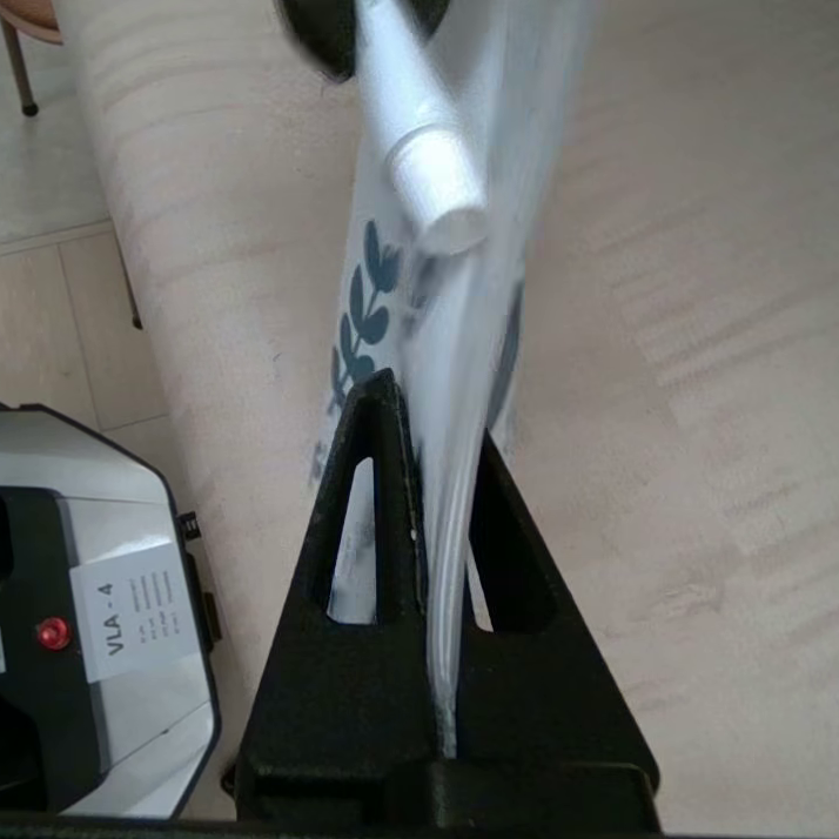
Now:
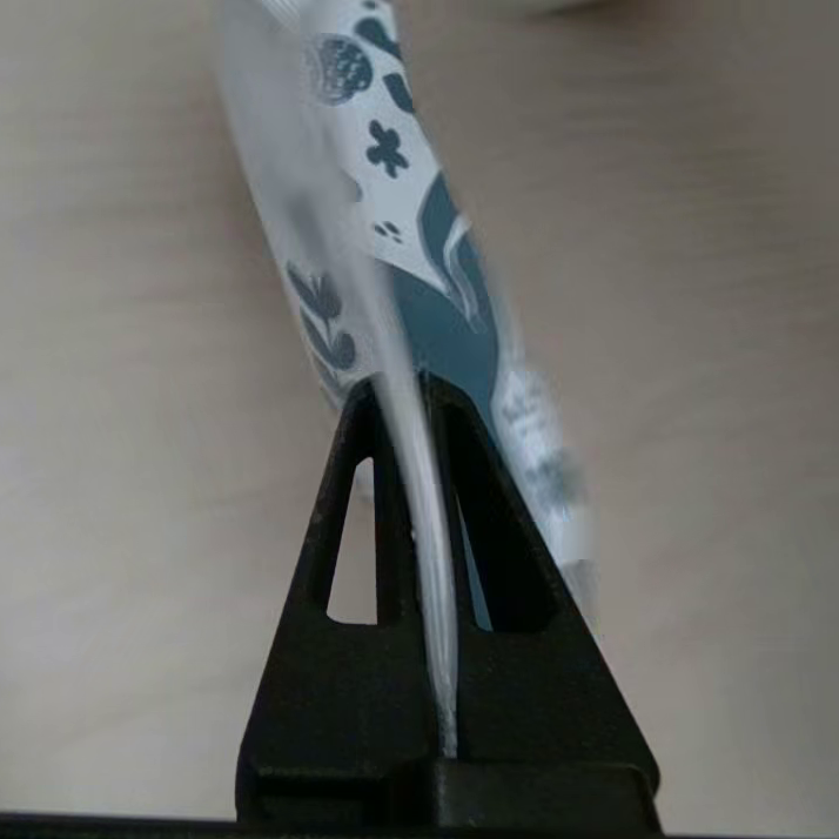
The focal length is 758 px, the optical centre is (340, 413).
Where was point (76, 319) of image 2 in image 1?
[337, 201]
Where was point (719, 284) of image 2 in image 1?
out of view
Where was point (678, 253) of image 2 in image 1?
out of view
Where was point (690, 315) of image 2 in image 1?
out of view
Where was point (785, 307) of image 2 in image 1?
out of view
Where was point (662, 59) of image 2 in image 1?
out of view
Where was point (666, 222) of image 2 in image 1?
out of view
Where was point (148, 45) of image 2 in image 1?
out of view
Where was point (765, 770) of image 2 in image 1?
out of view
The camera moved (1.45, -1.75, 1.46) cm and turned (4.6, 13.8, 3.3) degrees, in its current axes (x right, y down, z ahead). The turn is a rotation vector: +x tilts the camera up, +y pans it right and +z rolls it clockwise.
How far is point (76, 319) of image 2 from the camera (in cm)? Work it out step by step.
Same point in image 1: (337, 201)
Lens distortion: small
With the camera's turn undone = (337, 201) rotated by (-4.6, -13.8, -3.3) degrees = (142, 266)
Parallax in x = 142 − 76 = 66 px
Pixels from centre = 142 − 340 = -198 px
Depth = (focal length × move right − pixels from centre × move ahead) ÷ parallax = (758 × 1.45 − (-198) × 1.46) ÷ 66 = (1099.1 − (-289.08)) ÷ 66 = 1388.18 ÷ 66 = 21.0 cm
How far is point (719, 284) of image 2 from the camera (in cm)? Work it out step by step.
Same point in image 1: out of view, so can't triangulate
Depth by eye ≈ 27.7 cm
